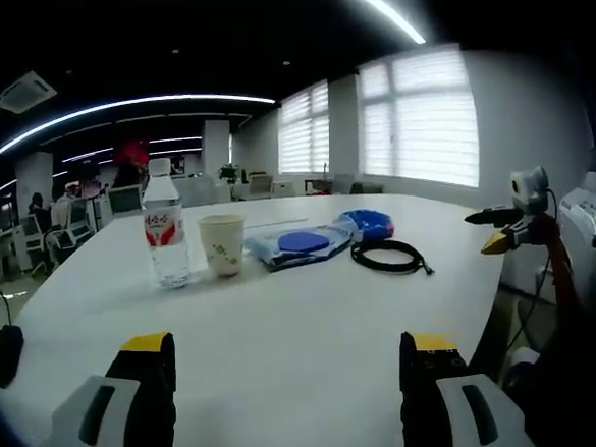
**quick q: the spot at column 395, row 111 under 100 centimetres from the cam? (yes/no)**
no

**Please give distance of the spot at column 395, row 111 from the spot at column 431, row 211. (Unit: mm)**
about 1953 millimetres

